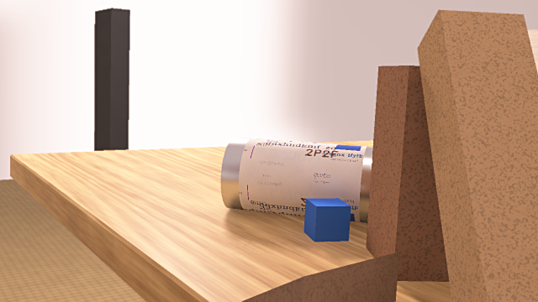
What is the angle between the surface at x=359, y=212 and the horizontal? roughly 53 deg
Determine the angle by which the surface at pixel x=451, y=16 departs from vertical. roughly 33 deg
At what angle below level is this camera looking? roughly 8 deg
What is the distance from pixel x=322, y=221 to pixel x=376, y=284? roughly 4.5 in
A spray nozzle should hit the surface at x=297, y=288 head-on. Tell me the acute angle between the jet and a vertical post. roughly 90 deg
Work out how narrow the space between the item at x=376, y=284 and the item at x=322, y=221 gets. roughly 2.7 in
